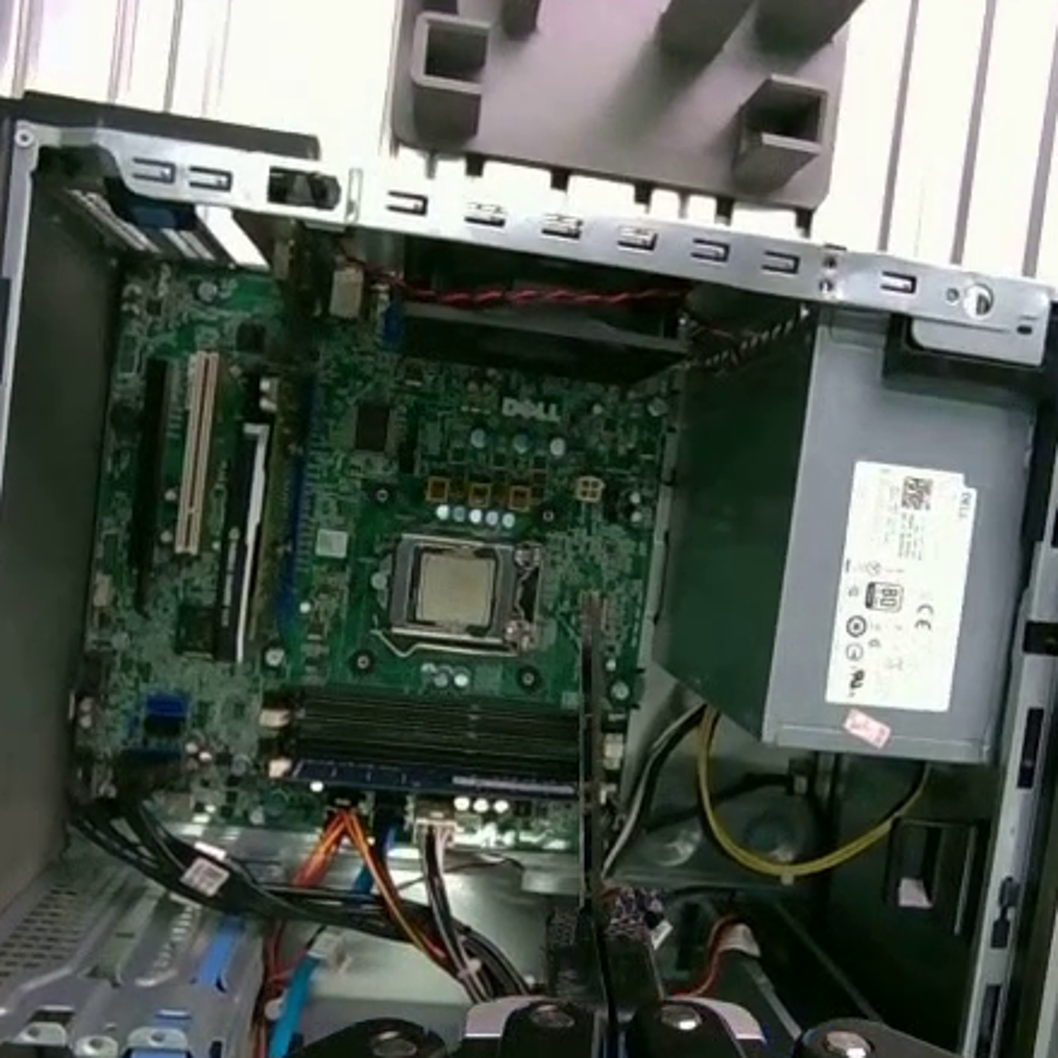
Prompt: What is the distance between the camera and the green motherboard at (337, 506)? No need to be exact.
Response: 422 mm

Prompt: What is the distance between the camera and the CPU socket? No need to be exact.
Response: 426 mm

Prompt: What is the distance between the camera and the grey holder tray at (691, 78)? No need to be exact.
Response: 438 mm

